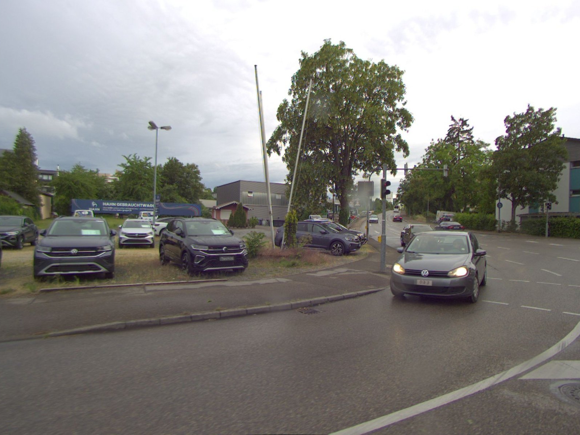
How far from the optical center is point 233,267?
10.2 m

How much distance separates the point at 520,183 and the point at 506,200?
7.71 ft

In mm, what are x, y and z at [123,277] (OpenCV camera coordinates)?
(-4120, 1417, 8773)

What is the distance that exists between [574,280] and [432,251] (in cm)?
469

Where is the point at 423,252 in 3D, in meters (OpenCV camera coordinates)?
(2.92, 0.72, 7.81)

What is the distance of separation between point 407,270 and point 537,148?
3582 centimetres

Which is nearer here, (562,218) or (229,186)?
(562,218)

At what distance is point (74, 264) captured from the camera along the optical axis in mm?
8482

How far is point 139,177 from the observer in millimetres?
68901

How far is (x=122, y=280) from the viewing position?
8266 mm

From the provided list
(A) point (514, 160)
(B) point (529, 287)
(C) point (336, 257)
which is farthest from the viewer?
(A) point (514, 160)

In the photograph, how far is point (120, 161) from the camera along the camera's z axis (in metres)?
69.1

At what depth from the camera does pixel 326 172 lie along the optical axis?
26986 mm

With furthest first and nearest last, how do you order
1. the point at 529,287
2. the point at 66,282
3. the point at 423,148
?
1. the point at 423,148
2. the point at 529,287
3. the point at 66,282

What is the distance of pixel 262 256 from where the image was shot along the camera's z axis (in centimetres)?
1299

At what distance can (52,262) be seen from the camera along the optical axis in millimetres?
8177

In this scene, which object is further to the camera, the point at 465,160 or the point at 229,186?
the point at 229,186

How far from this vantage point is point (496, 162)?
36031 millimetres

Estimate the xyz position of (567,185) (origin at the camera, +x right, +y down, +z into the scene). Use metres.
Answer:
(29.26, -3.22, 37.92)

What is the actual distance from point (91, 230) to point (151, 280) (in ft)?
7.73

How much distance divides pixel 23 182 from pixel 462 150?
7408 centimetres

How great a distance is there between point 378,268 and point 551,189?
124 ft
